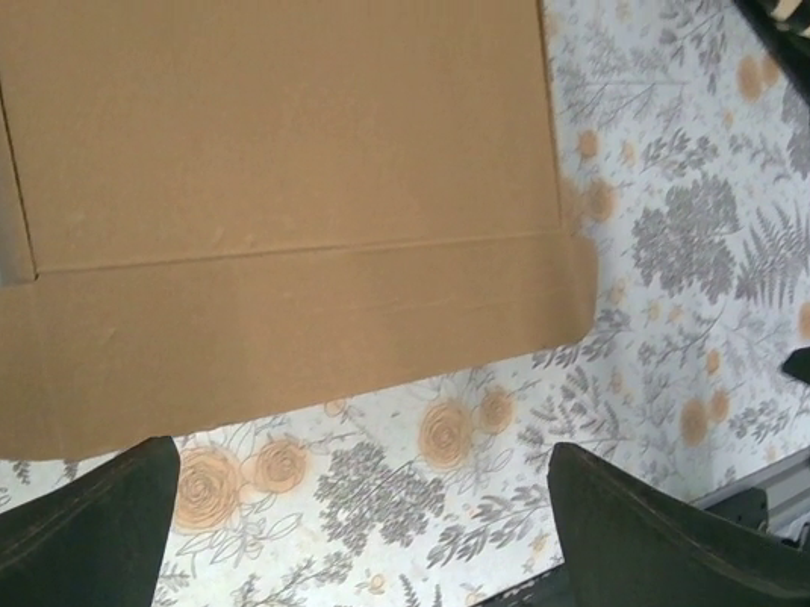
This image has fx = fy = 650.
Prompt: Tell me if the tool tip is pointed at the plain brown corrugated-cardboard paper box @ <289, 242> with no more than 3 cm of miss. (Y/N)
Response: N.

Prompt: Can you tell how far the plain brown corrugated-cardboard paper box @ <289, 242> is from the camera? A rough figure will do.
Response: Around 25 cm.

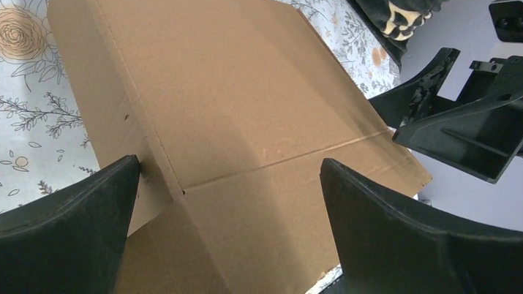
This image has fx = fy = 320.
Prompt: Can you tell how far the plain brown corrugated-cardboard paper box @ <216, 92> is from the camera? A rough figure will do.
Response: Around 18 cm.

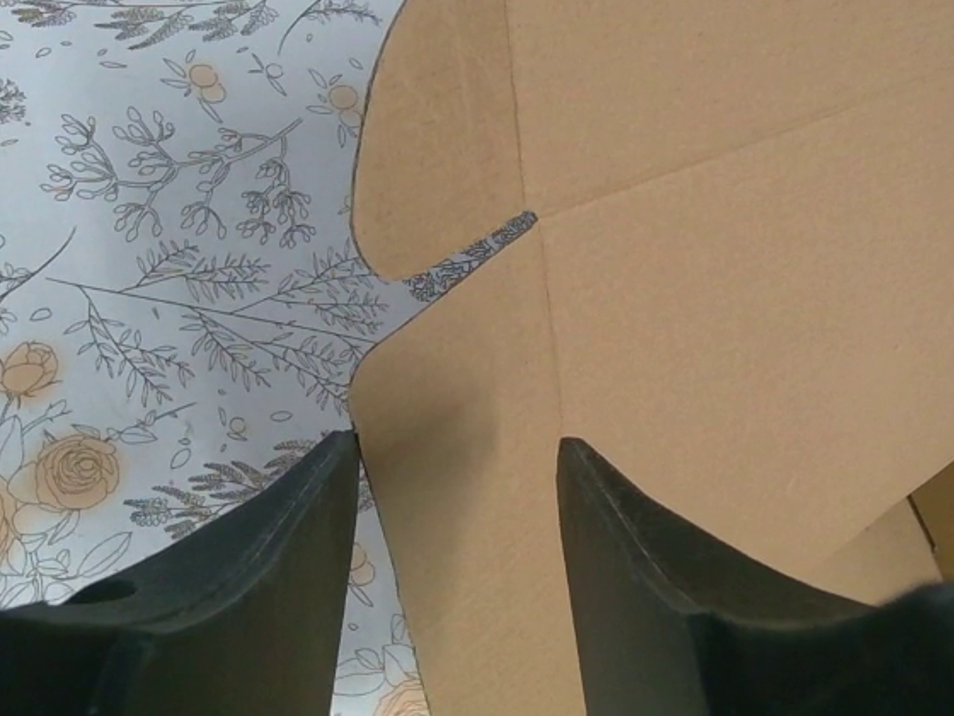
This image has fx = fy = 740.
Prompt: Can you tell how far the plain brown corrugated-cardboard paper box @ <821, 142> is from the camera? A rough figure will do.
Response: Around 21 cm.

